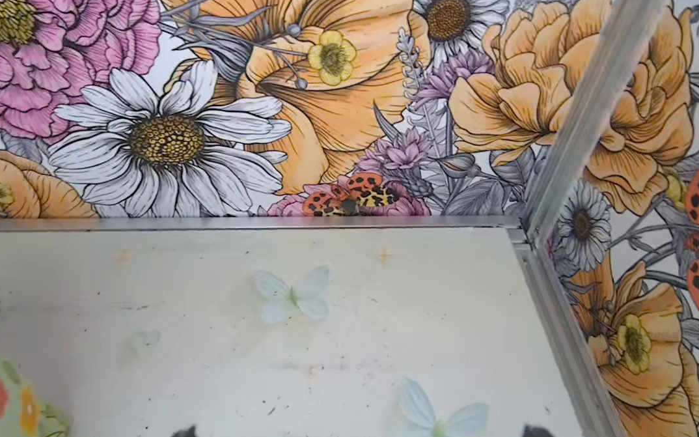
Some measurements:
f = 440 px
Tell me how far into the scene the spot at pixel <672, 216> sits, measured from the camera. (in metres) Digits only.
0.462
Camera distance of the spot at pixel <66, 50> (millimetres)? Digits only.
513
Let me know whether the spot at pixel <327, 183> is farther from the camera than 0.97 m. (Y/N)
N
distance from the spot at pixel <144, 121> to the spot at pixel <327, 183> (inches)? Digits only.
10.4
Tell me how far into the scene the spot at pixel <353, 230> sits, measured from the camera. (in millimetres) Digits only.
680
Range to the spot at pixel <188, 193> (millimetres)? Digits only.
673
